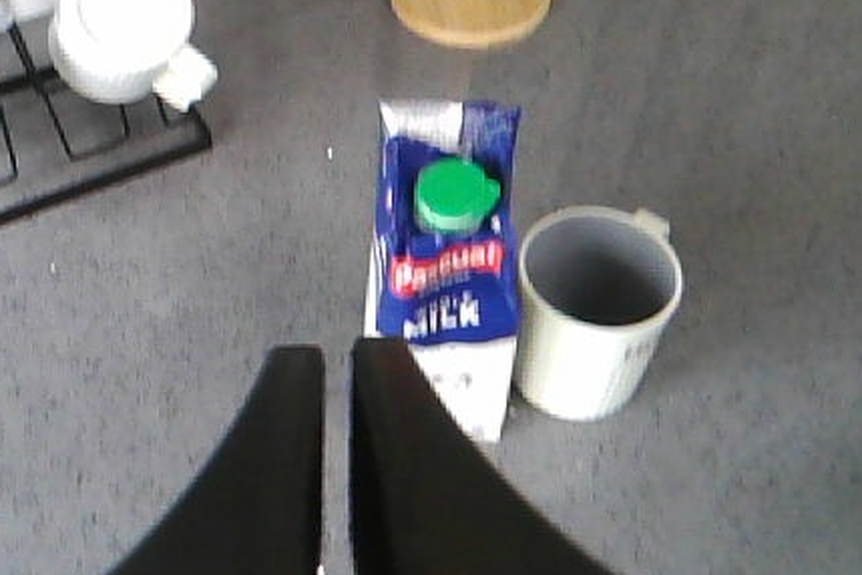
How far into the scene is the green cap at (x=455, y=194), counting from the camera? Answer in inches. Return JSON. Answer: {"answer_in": 16.6}
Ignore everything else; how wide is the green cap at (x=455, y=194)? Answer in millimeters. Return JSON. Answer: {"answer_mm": 36}
